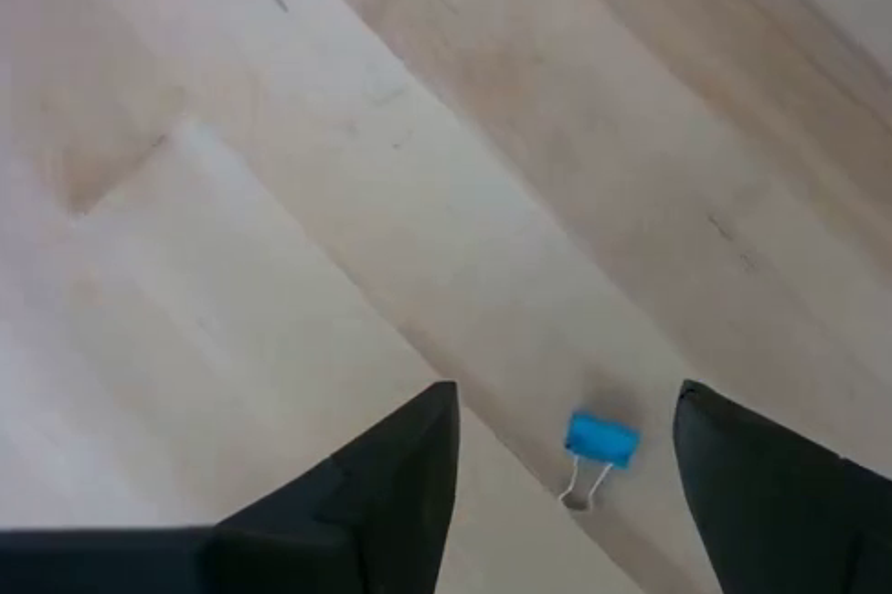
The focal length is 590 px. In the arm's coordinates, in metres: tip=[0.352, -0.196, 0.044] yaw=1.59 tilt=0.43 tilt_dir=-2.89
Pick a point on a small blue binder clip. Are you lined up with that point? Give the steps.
Small blue binder clip: at (600, 446)
Where the gripper would land: (570, 392)
Error right in the image ~ 0.007 m
Error up in the image ~ -0.012 m
Image right, in the arm's axes = (cos(yaw), sin(yaw)) = (cos(1.59), sin(1.59)) = (-0.019, 1.000)
Image up, in the arm's axes = (-sin(yaw), cos(yaw)) = (-1.000, -0.019)
Move = error right * image right + error up * image up = 0.007 * (-0.019, 1.000) + (-0.012) * (-1.000, -0.019) = (0.012, 0.007) m
Target = tip + move = (0.352, -0.196) + (0.012, 0.007) = (0.364, -0.189) m
Length of the move = sqrt(0.012**2 + 0.007**2) = 0.014 m
Lined up (within 0.02 m)? 0.014 < 0.02, so yes
